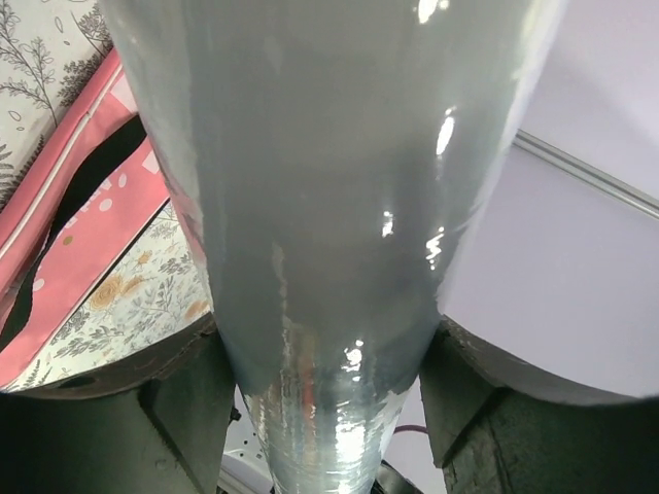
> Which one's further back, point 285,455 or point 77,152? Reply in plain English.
Point 77,152 is further.
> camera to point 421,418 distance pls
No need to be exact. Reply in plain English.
I'd estimate 35 inches.
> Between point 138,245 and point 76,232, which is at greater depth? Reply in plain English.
Looks like point 138,245.
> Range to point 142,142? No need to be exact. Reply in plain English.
Close to 13 inches.
